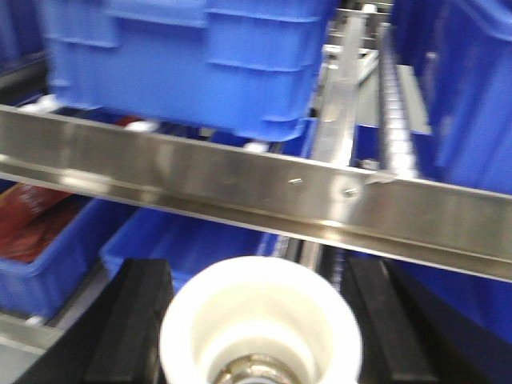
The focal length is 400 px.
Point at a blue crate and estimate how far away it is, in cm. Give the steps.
Position in the image: (228, 66)
Edges: (52, 70), (317, 70)
Apparent size = 317 - 52 = 265 px
Real size ≈ 29.9 cm
Depth = focal length · real size / apparent size = 400 · 29.9 / 265 = 45.1 cm
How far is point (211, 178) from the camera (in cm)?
43.6
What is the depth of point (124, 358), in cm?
7.2
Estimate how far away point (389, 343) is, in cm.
7.8
